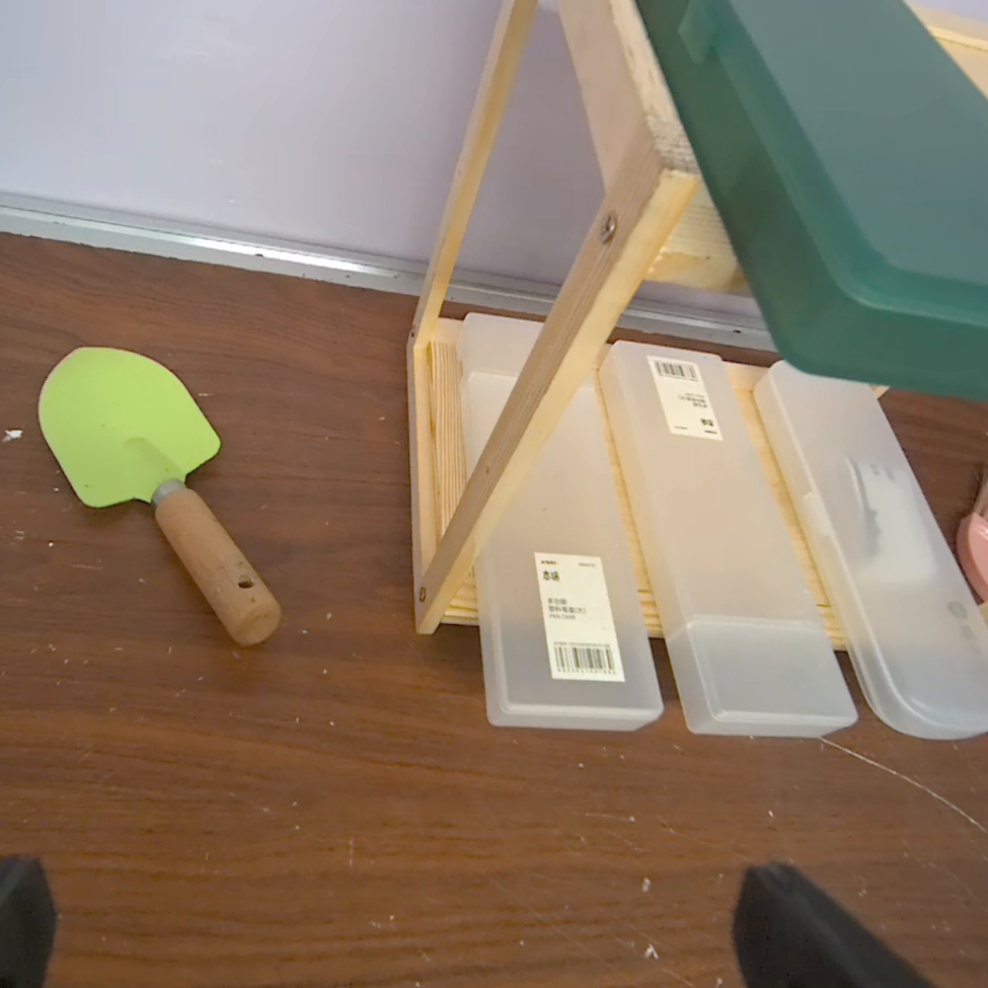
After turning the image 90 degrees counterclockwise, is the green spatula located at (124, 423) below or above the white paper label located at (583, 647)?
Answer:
below
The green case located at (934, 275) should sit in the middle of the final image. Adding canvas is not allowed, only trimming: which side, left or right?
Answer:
left
